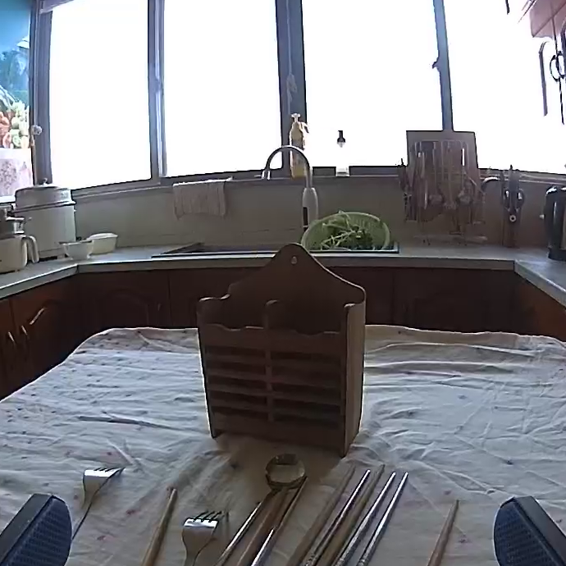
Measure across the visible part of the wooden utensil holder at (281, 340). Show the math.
True size ≈ 19.1 cm
Edge pixels: (276, 440), (284, 247)
Size in the image = sqrt((284 - 276)^2 + (440 - 247)^2) = 193 px
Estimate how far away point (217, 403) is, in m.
0.50
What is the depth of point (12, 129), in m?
2.07
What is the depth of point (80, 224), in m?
2.24
